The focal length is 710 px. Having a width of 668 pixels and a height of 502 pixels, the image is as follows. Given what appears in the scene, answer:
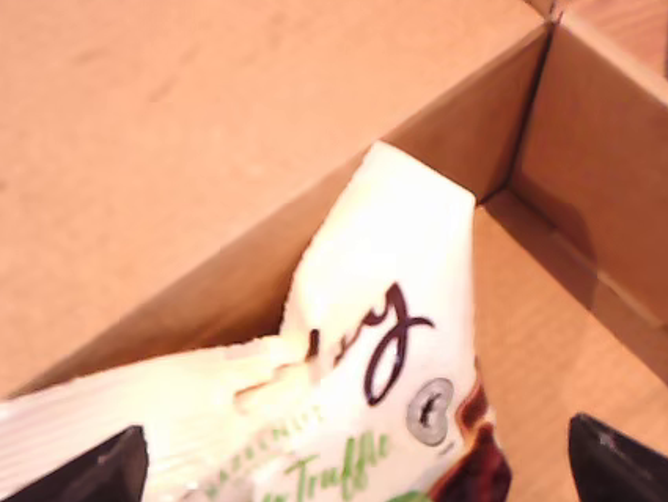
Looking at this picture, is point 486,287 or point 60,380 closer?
point 60,380

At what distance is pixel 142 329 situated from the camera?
0.137 metres

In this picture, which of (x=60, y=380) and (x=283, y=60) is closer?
(x=60, y=380)

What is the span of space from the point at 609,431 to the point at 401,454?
0.117 feet

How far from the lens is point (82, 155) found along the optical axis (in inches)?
5.65

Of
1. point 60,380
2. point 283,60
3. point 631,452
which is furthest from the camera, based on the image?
point 283,60

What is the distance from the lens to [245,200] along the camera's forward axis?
0.140 meters

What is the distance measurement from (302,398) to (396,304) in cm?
2.4

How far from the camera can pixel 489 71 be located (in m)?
0.155

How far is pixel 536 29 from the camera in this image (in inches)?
6.15

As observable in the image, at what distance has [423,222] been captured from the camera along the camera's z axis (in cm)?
13.8

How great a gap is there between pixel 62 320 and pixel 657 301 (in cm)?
14.3

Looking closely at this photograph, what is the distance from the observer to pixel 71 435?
0.122 m

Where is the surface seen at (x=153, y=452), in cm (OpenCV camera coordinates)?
(-3.1, 3.5, 12.2)

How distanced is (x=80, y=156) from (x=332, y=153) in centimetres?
5.0

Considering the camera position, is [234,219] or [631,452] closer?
[631,452]

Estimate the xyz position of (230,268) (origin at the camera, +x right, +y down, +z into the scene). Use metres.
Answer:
(-0.021, 0.003, 0.140)

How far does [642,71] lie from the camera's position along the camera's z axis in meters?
0.150

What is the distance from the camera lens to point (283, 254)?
14.7cm

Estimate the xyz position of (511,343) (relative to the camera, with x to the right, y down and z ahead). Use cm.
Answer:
(4.7, 2.5, 18.8)

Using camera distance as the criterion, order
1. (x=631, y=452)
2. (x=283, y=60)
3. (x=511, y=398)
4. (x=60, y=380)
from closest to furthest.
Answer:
(x=631, y=452) < (x=60, y=380) < (x=283, y=60) < (x=511, y=398)

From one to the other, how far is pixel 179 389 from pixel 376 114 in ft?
0.221

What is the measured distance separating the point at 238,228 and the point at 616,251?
4.08 inches
